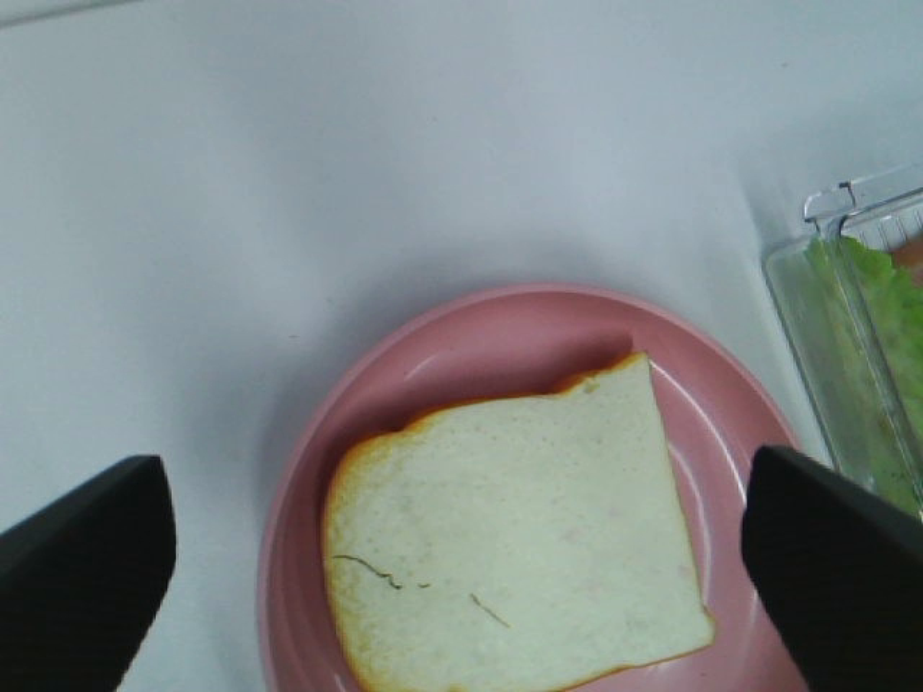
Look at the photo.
1. Quick one: lateral offset from the jaws to the bread slice?
right by 1.9 cm
2. Quick one: lateral offset from the jaws to the plate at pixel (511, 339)?
right by 2.2 cm
3. how much further forward from fingertips to the plate
14.5 cm
4. how far forward must the claw go to be level with the bread slice
10.2 cm
